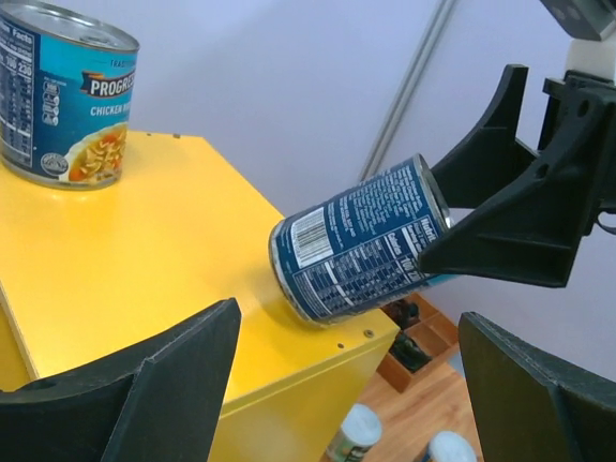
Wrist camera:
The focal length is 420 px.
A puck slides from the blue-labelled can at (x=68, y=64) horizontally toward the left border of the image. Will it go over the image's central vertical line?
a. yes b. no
b.
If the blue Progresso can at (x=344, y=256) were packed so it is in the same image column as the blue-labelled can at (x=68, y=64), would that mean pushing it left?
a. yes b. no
a.
